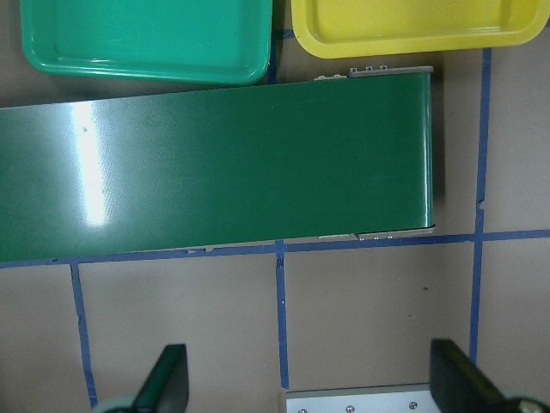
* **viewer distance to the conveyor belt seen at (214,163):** 38 cm
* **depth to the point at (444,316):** 49 cm
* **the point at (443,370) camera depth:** 13 cm
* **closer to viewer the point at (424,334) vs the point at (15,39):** the point at (15,39)
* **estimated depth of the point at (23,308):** 48 cm
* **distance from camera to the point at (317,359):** 50 cm
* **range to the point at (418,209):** 39 cm
